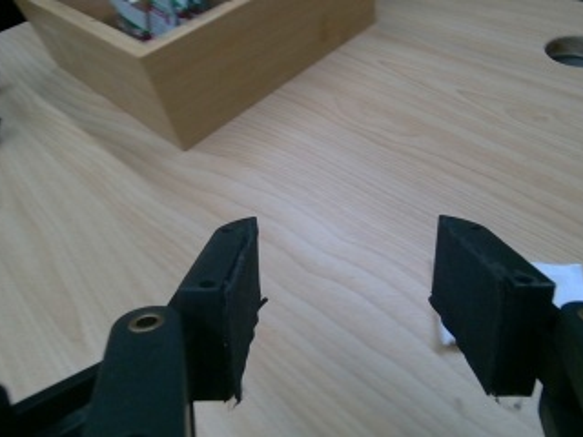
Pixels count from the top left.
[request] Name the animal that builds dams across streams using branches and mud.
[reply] The beaver builds dams across streams using branches and mud.
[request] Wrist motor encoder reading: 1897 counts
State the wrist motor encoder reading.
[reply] 1897 counts
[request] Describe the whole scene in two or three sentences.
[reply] Two black gripper fingers reach in from the bottom of the view over a pale wood-grain tabletop. A wooden box holding some colourful items sits at the top left, and a round hole is visible in the table at the top right. Something white lies on the table, partly behind the right finger.
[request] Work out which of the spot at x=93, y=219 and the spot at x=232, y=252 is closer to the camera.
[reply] spot at x=232, y=252
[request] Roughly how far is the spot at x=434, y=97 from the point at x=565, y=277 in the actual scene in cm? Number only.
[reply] 16.3
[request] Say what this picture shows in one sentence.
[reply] A black two-fingered gripper is held open above a light wood-grain table, with a wooden box behind it and a white item partly hidden by the right finger.
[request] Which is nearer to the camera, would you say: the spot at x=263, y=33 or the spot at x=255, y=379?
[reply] spot at x=255, y=379
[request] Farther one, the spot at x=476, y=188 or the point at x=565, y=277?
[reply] spot at x=476, y=188
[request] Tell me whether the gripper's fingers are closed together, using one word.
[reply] No
